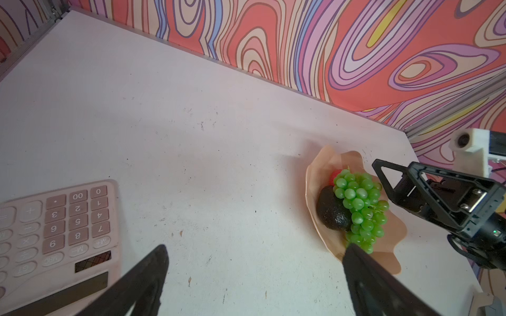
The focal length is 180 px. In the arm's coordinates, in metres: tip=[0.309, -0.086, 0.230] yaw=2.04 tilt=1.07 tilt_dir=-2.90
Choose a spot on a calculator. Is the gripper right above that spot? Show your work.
Calculator: at (60, 232)
Going straight down, the gripper lands at: (196, 269)
Gap right in the picture ≈ -0.168 m
Gap up in the picture ≈ 0.034 m
Picture right, in the arm's axes = (cos(yaw), sin(yaw)) = (cos(2.04), sin(2.04)) = (-0.452, 0.892)
Picture up, in the arm's axes = (-sin(yaw), cos(yaw)) = (-0.892, -0.452)
Move = gap right × picture right + gap up × picture up = -0.168 × (-0.452, 0.892) + 0.034 × (-0.892, -0.452) = (0.046, -0.165) m
New position = tip + move = (0.309, -0.086) + (0.046, -0.165) = (0.355, -0.251) m
Distance to move = √(0.046² + (-0.165)²) = 0.171 m
Lined up (within 0.02 m)? 0.171 ≥ 0.02, so no
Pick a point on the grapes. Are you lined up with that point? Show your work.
Grapes: at (359, 207)
Going straight down, the gripper lands at: (196, 269)
Gap right in the picture ≈ 0.258 m
Gap up in the picture ≈ 0.088 m
Picture right, in the arm's axes = (cos(yaw), sin(yaw)) = (cos(2.04), sin(2.04)) = (-0.452, 0.892)
Picture up, in the arm's axes = (-sin(yaw), cos(yaw)) = (-0.892, -0.452)
Move = gap right × picture right + gap up × picture up = 0.258 × (-0.452, 0.892) + 0.088 × (-0.892, -0.452) = (-0.195, 0.190) m
New position = tip + move = (0.309, -0.086) + (-0.195, 0.190) = (0.114, 0.104) m
Distance to move = √((-0.195)² + 0.190²) = 0.272 m
Lined up (within 0.02 m)? 0.272 ≥ 0.02, so no
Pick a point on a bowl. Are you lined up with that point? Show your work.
Bowl: at (314, 174)
Going straight down, the gripper lands at: (196, 269)
Gap right in the picture ≈ 0.219 m
Gap up in the picture ≈ 0.167 m
Picture right, in the arm's axes = (cos(yaw), sin(yaw)) = (cos(2.04), sin(2.04)) = (-0.452, 0.892)
Picture up, in the arm's axes = (-sin(yaw), cos(yaw)) = (-0.892, -0.452)
Move = gap right × picture right + gap up × picture up = 0.219 × (-0.452, 0.892) + 0.167 × (-0.892, -0.452) = (-0.248, 0.120) m
New position = tip + move = (0.309, -0.086) + (-0.248, 0.120) = (0.061, 0.034) m
Distance to move = √((-0.248)² + 0.120²) = 0.276 m
Lined up (within 0.02 m)? 0.276 ≥ 0.02, so no
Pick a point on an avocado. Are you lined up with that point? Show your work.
Avocado: at (331, 213)
Going straight down, the gripper lands at: (196, 269)
Gap right in the picture ≈ 0.227 m
Gap up in the picture ≈ 0.085 m
Picture right, in the arm's axes = (cos(yaw), sin(yaw)) = (cos(2.04), sin(2.04)) = (-0.452, 0.892)
Picture up, in the arm's axes = (-sin(yaw), cos(yaw)) = (-0.892, -0.452)
Move = gap right × picture right + gap up × picture up = 0.227 × (-0.452, 0.892) + 0.085 × (-0.892, -0.452) = (-0.178, 0.164) m
New position = tip + move = (0.309, -0.086) + (-0.178, 0.164) = (0.131, 0.078) m
Distance to move = √((-0.178)² + 0.164²) = 0.242 m
Lined up (within 0.02 m)? 0.242 ≥ 0.02, so no
